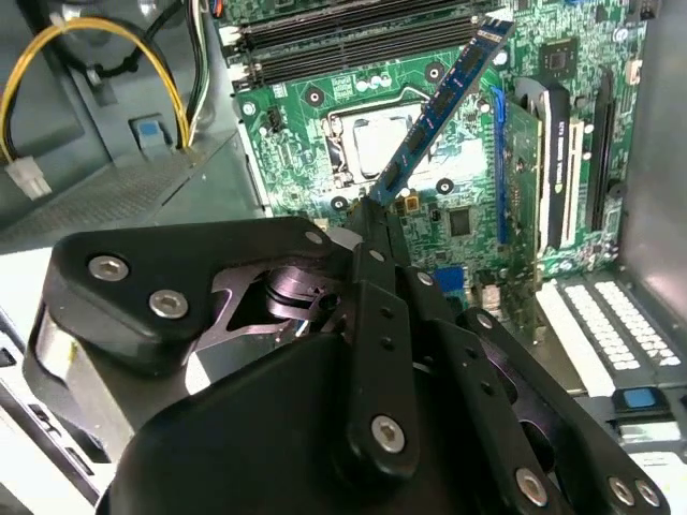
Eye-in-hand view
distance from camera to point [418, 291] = 12 cm
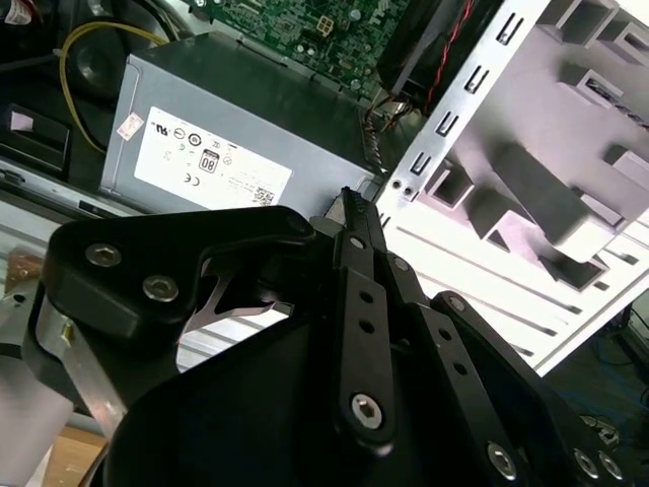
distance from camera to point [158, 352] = 7 cm
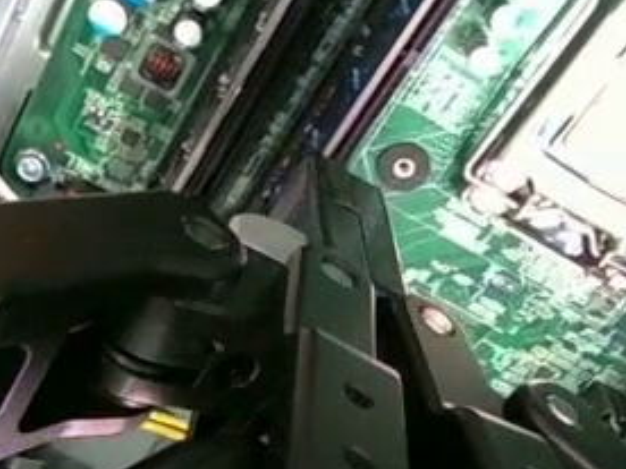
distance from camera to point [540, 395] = 12 cm
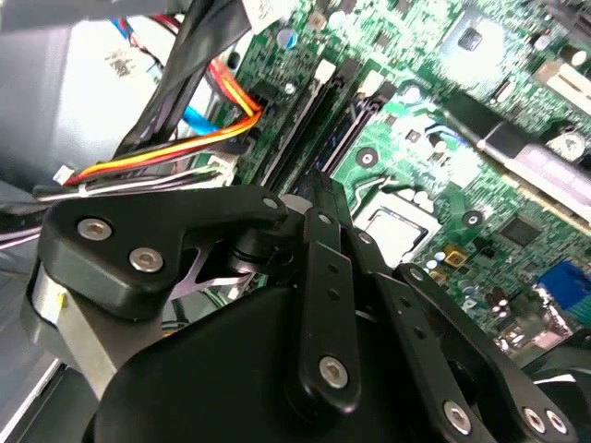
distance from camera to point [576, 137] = 18 cm
